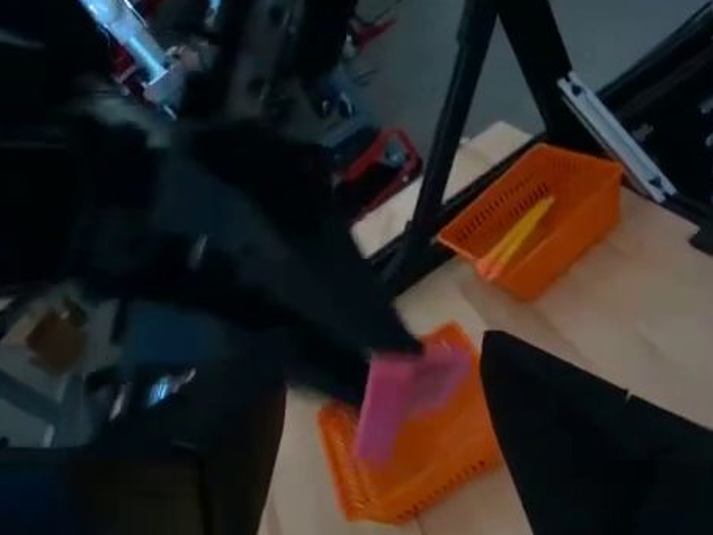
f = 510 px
Prompt: depth of the spot at (389,187)
(in meters) Answer in JSON.
Response: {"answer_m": 2.34}

Prompt: Depth reading at the spot at (185,250), in meters? Answer in JSON.
Response: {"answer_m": 0.16}

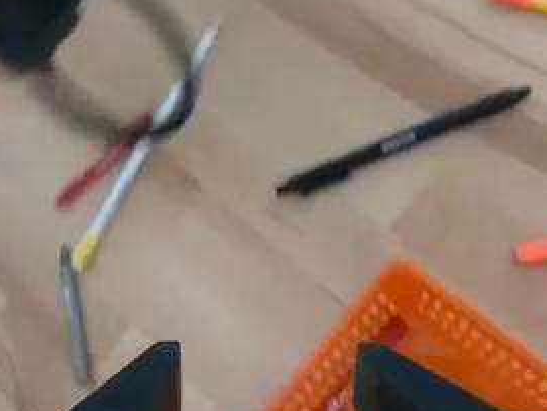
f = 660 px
Prompt: depth of the spot at (533,277)
(in meters) Answer in JSON.
Response: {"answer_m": 0.35}

Prompt: Depth reading at the spot at (344,226), in meters? Answer in JSON.
Response: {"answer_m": 0.38}

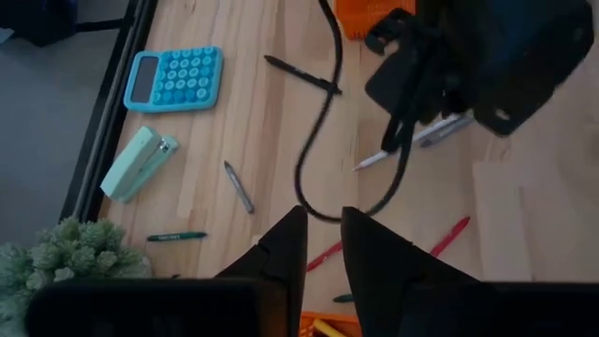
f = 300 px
Prompt: depth of the spot at (202,123)
(in meters) Answer in JSON.
Response: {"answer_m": 0.47}

Prompt: Depth reading at the spot at (113,210), in meters? Answer in JSON.
Response: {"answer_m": 0.45}

